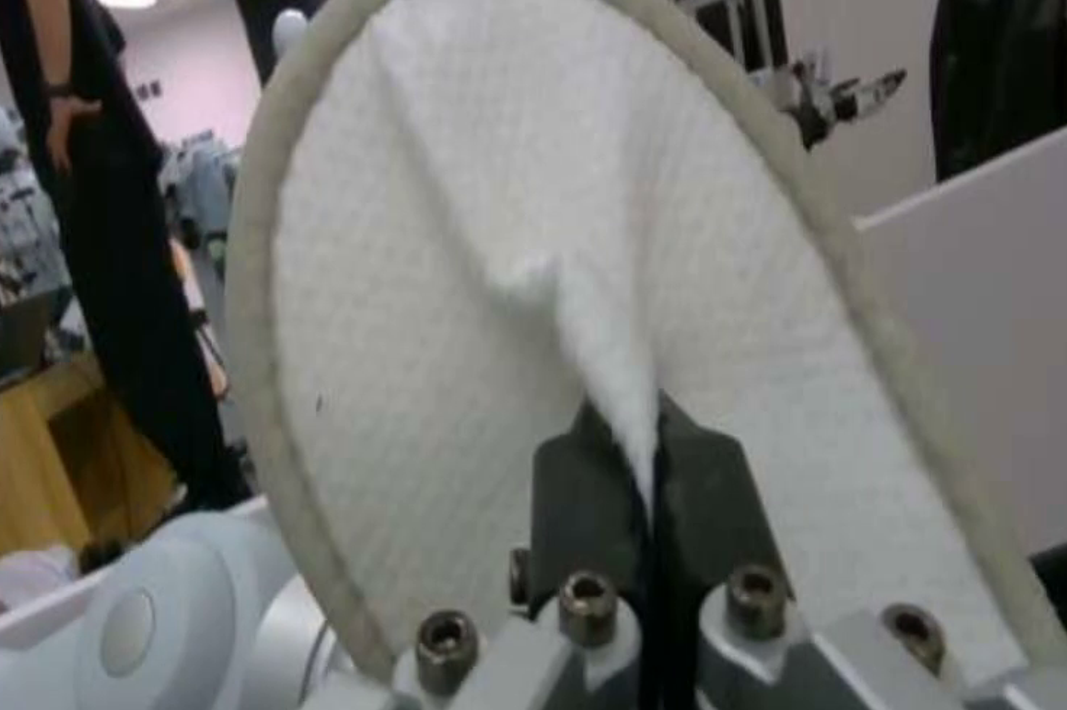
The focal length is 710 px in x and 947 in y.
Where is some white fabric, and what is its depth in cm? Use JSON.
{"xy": [518, 186], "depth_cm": 13.1}
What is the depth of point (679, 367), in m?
0.14
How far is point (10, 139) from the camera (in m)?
2.76
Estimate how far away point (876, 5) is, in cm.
156.4
